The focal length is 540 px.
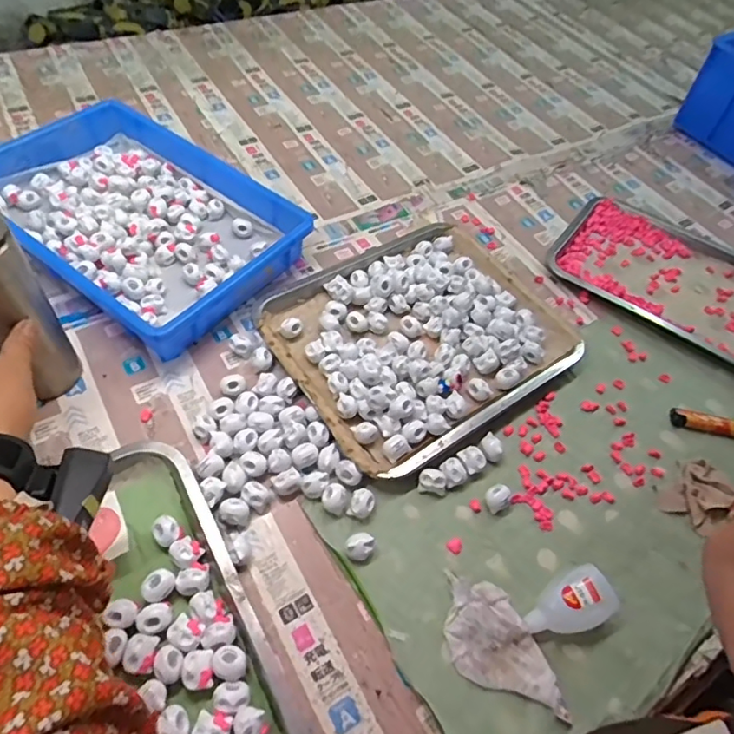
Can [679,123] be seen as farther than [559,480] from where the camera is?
Yes

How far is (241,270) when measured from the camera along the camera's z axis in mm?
617

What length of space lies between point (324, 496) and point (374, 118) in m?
0.634

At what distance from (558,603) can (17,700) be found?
1.237ft

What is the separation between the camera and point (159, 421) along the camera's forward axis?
1.736 feet

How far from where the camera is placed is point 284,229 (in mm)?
661

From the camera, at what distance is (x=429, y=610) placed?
1.479 feet

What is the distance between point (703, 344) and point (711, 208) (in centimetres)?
28.7

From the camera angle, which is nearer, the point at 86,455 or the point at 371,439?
the point at 86,455

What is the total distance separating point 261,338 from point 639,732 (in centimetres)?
47.6

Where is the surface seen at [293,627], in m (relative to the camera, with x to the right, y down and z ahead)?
(-0.059, 0.211, 0.435)

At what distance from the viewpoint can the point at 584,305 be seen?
2.181ft

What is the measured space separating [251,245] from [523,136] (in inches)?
18.75

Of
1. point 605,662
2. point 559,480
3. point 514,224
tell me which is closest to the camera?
point 605,662

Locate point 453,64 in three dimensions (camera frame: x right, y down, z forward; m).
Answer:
(0.152, -0.533, 0.947)

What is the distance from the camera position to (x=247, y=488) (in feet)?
1.571

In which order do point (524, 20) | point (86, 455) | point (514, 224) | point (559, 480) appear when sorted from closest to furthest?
point (86, 455) → point (559, 480) → point (514, 224) → point (524, 20)

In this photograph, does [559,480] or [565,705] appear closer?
[565,705]

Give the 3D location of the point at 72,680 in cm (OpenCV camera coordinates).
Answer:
(-13.4, 14.3, 24.5)

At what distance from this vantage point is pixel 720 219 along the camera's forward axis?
2.583 ft

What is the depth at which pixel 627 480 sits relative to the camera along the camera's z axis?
0.538m

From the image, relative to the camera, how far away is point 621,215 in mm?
748

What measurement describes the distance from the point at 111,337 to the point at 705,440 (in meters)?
0.643
